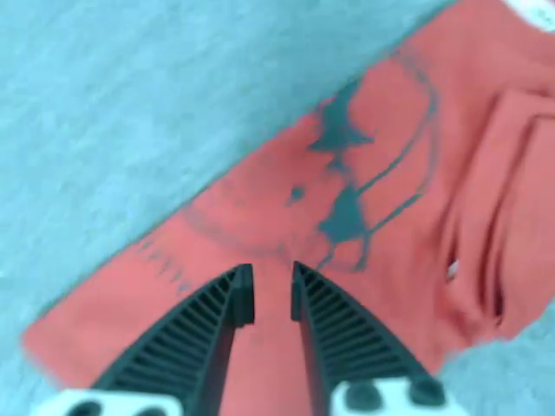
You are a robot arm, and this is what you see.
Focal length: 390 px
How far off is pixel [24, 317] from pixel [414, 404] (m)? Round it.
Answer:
0.21 m
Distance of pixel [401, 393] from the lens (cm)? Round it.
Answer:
7 cm
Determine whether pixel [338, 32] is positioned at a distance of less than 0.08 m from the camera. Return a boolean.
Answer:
false
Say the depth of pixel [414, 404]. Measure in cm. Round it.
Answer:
7 cm
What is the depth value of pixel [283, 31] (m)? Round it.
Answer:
0.20 m
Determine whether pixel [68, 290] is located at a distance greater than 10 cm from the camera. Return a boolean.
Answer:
true
